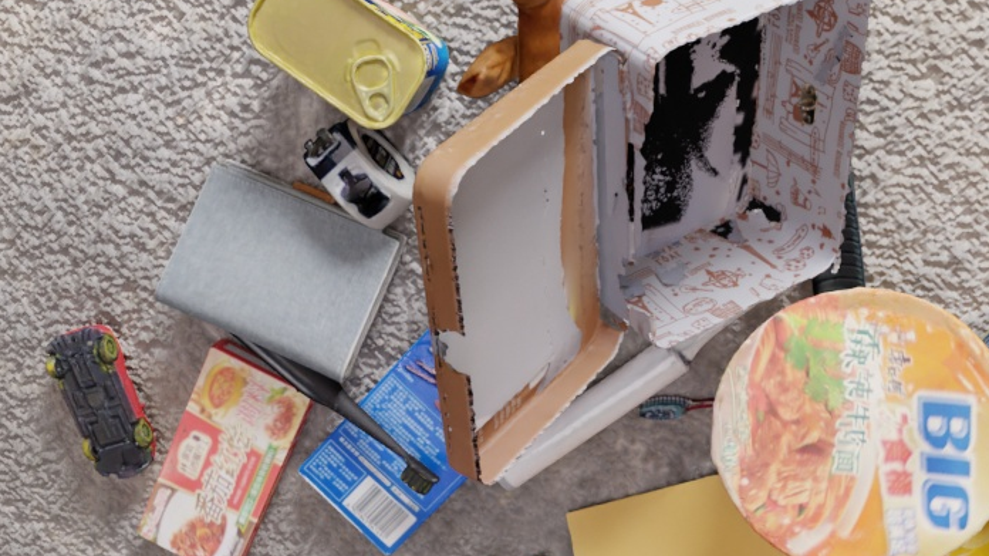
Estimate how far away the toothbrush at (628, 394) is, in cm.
80.4
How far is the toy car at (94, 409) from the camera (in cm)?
88.3
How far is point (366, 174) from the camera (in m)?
0.763
